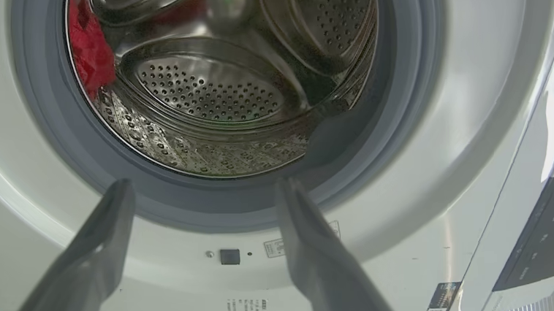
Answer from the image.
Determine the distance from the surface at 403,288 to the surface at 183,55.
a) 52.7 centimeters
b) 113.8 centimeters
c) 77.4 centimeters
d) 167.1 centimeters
a)
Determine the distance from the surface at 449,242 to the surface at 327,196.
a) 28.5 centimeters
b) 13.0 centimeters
b)
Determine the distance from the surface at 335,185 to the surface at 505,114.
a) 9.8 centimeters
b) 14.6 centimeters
b)
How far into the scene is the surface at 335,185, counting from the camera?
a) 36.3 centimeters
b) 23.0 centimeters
a)
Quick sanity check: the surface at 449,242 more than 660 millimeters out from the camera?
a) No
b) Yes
a)
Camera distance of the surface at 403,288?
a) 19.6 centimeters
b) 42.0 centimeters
b)
